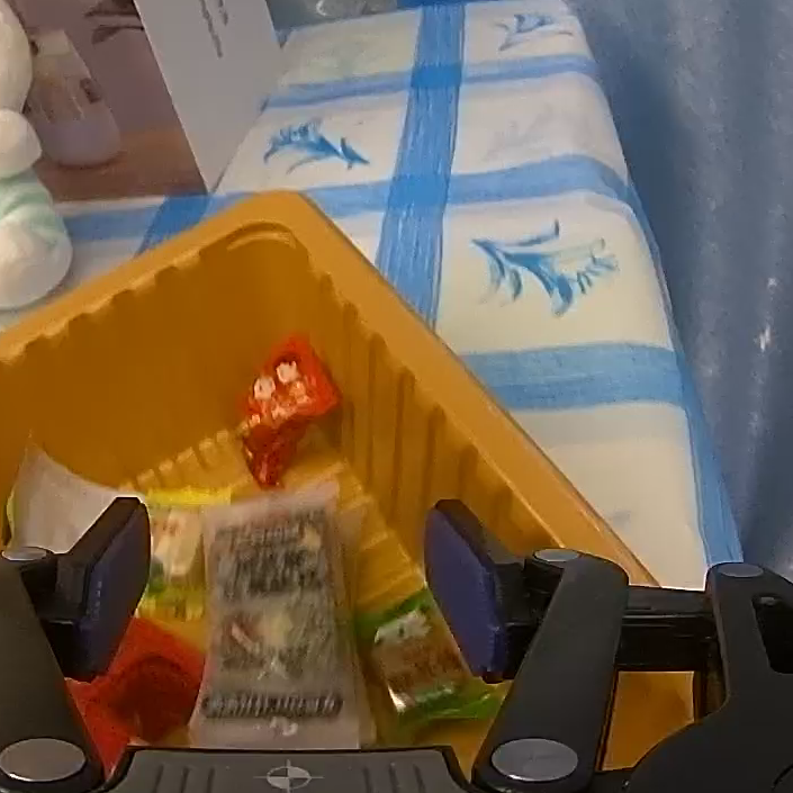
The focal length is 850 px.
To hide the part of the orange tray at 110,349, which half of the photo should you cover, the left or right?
left

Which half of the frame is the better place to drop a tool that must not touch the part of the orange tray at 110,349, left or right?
right

